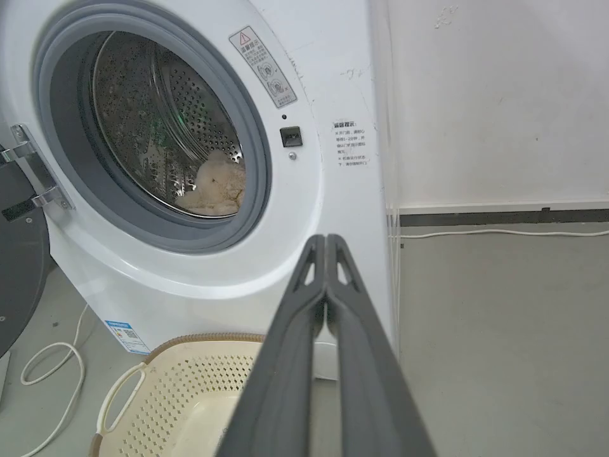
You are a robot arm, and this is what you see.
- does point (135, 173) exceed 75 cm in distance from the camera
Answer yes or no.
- no
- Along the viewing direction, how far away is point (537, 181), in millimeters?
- approximately 777 mm
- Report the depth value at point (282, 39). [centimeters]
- approximately 27.3 cm
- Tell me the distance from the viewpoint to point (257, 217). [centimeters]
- approximately 42.0 cm
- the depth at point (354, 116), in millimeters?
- approximately 293 mm
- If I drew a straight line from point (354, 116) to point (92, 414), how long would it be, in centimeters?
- approximately 78.9 cm
